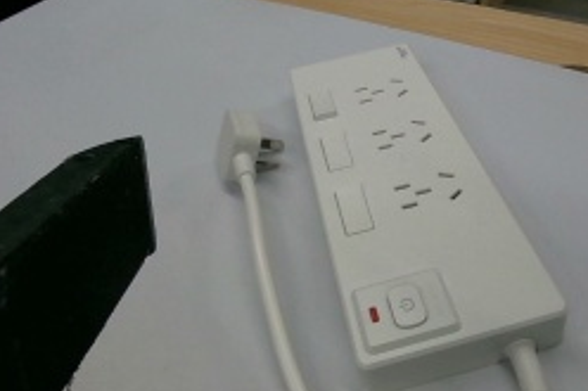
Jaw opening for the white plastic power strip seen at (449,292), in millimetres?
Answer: Edge to edge, the white plastic power strip seen at (449,292) spans 85 millimetres.
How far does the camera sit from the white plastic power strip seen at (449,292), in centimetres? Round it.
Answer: The white plastic power strip seen at (449,292) appears at a camera distance of 21 centimetres.
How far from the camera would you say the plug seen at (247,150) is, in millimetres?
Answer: The plug seen at (247,150) lies at roughly 291 millimetres from the camera.
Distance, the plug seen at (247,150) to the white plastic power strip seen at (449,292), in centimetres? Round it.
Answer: The direct distance between the plug seen at (247,150) and the white plastic power strip seen at (449,292) works out to 14 centimetres.
